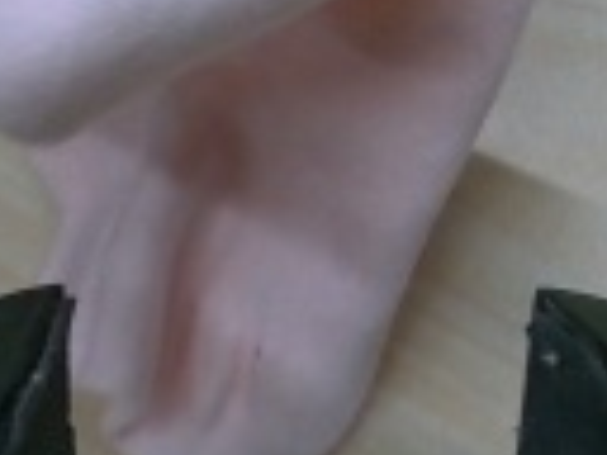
- When you look at this picture and think about how far things are from the camera, which would you say is nearer, the spot at (400, 59) or the spot at (585, 120)?
1) the spot at (400, 59)
2) the spot at (585, 120)
- 1) the spot at (400, 59)
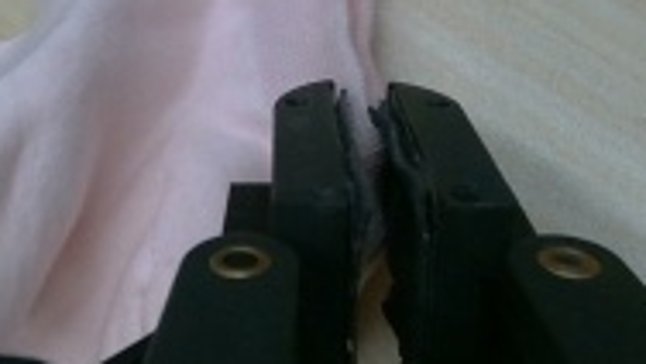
- When you look at this picture and think about how far things are from the camera, which would you say is nearer, the spot at (36, 77) or the spot at (328, 351)?
1) the spot at (36, 77)
2) the spot at (328, 351)
- 2) the spot at (328, 351)
